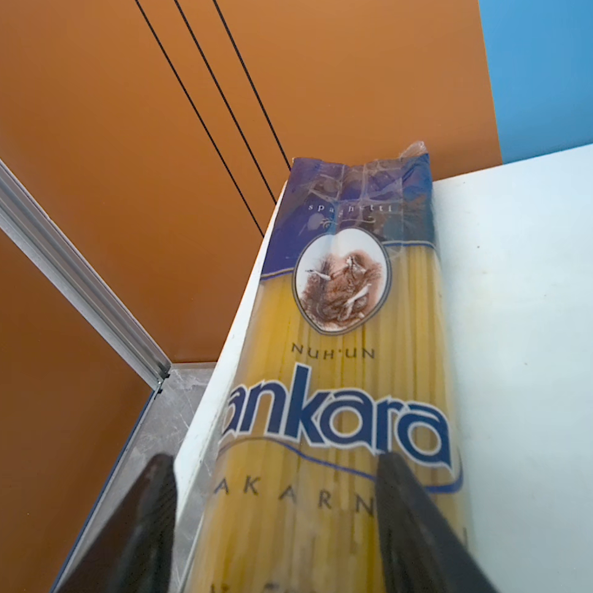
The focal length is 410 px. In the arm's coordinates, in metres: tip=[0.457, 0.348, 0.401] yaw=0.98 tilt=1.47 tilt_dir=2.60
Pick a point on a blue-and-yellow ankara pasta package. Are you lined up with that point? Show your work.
Blue-and-yellow ankara pasta package: at (343, 378)
Spot straight below the gripper: (314, 511)
Gap right in the image: about 0.011 m
Gap up in the image: about 0.035 m
Image right, in the arm's axes = (cos(yaw), sin(yaw)) = (cos(0.98), sin(0.98)) = (0.557, 0.830)
Image up, in the arm's axes = (-sin(yaw), cos(yaw)) = (-0.830, 0.557)
Move = gap right * image right + gap up * image up = 0.011 * (0.557, 0.830) + 0.035 * (-0.830, 0.557) = (-0.023, 0.029) m
Target = tip + move = (0.457, 0.348) + (-0.023, 0.029) = (0.434, 0.377) m
Length of the move = sqrt((-0.023)^2 + 0.029^2) = 0.037 m
Lined up (within 0.02 m)? 0.037 >= 0.02, so no
